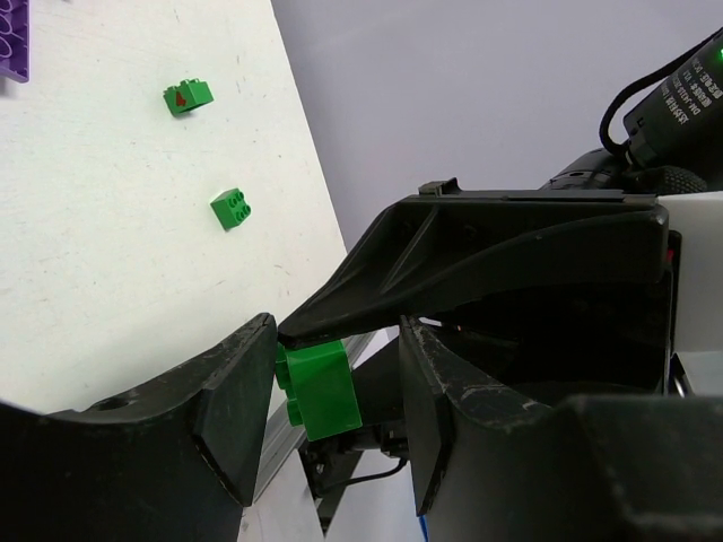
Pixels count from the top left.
If a right-to-left scan line sweeps across the photo, does it pass the gripper before or after the purple lego at x=20, y=31?
before
A tray lid slides in from the camera's right side. Which is hidden first: the small green studded plastic brick at x=229, y=208 or the purple lego at x=20, y=31?
the small green studded plastic brick
If this picture were rotated 90 degrees counterclockwise, which of the small green studded plastic brick at x=229, y=208 or the green lego at x=314, y=375 would be further left?
the small green studded plastic brick
Judging by the camera image, is 'the gripper is not to the right of the small green studded plastic brick at x=229, y=208' true or false?
false
Does reaching the purple lego at x=20, y=31 with the camera take a longer move than reaching the green lego at x=314, y=375?
yes
Which statement about distance from the camera is true: the green lego at x=314, y=375 is nearer or the small green studded plastic brick at x=229, y=208 is nearer?
the green lego is nearer
